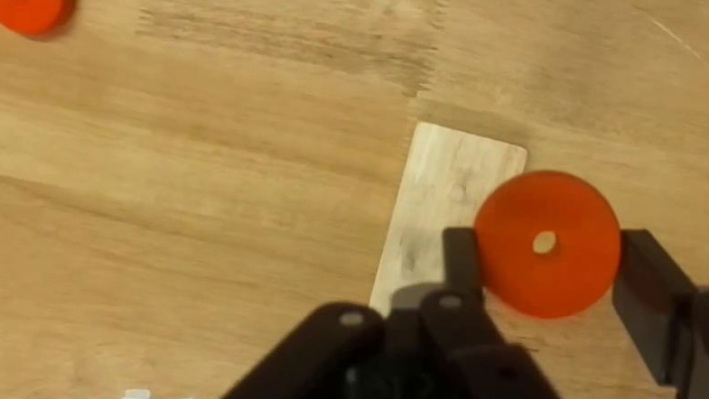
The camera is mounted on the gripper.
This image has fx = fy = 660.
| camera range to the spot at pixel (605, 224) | 156 millimetres |
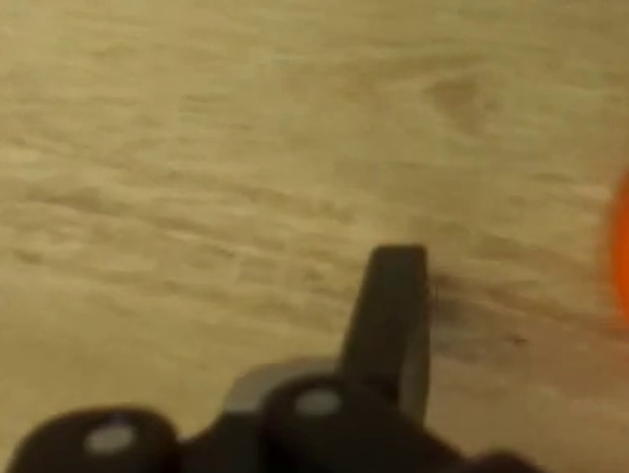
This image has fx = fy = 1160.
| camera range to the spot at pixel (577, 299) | 166 millimetres |
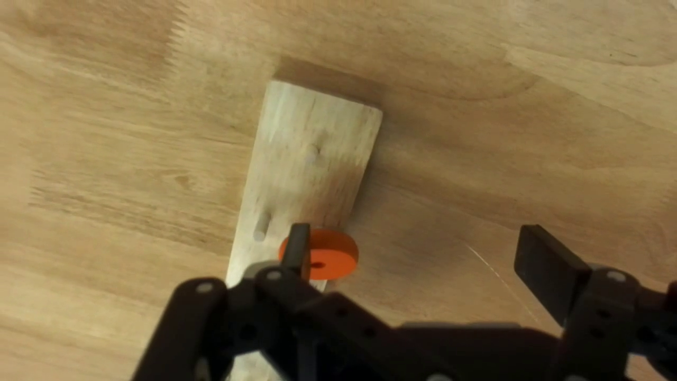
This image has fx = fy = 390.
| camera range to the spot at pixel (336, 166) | 186 millimetres |
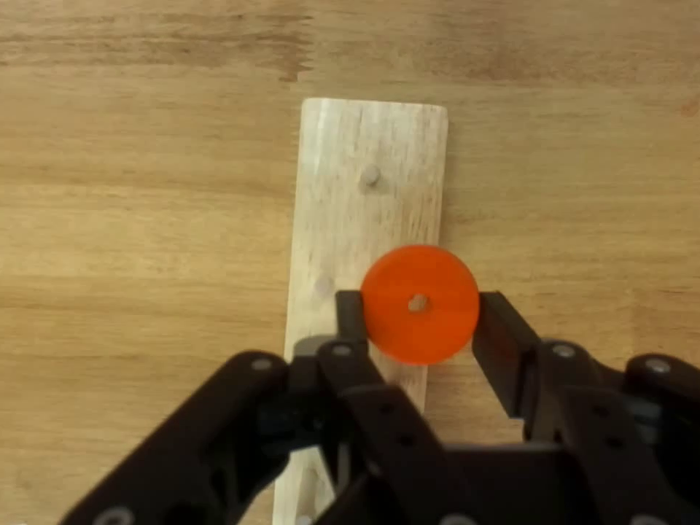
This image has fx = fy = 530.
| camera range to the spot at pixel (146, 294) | 205 millimetres |
